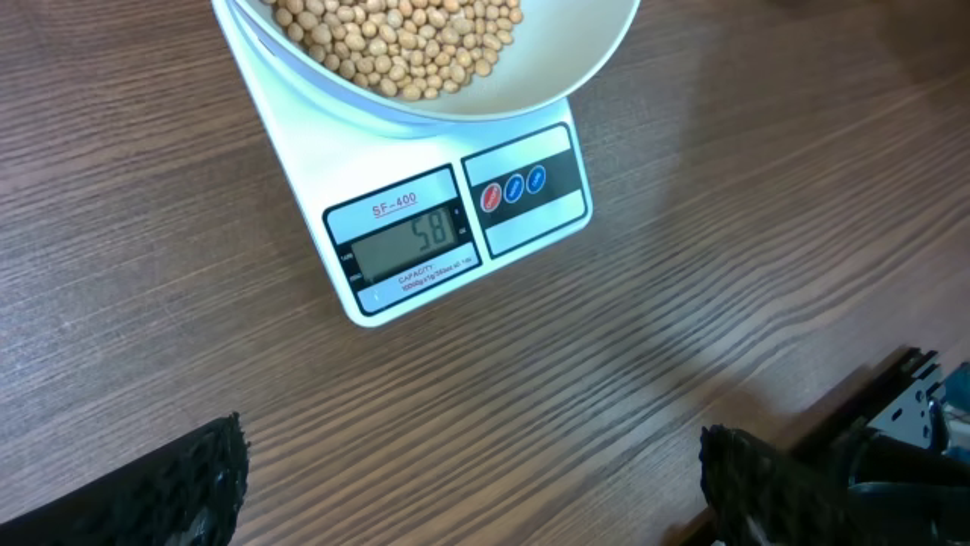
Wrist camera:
The real width of the display is roughly 0.8 inches.
Measured end to end, the display is approximately 1.9 inches.
Looking through the camera, the display is about 9.3 inches away.
Along the camera's viewing axis, the scale is 9.6 inches out.
Straight-line distance, the scale at (x=435, y=199) to the display at (x=391, y=249): 1.3 inches.
